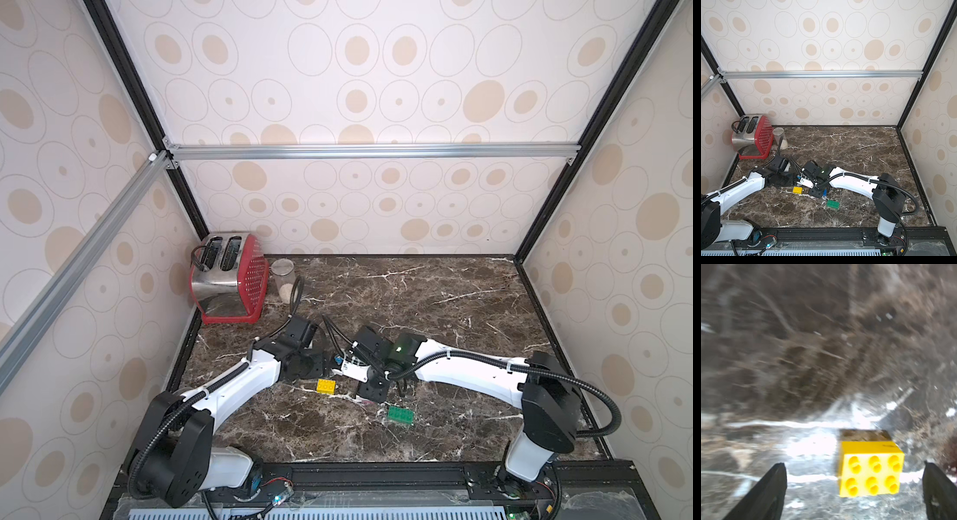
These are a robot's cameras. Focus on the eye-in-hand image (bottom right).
Check whether the width of the yellow brick located at (870,470) is under 3 cm.
[A] No [B] Yes
A
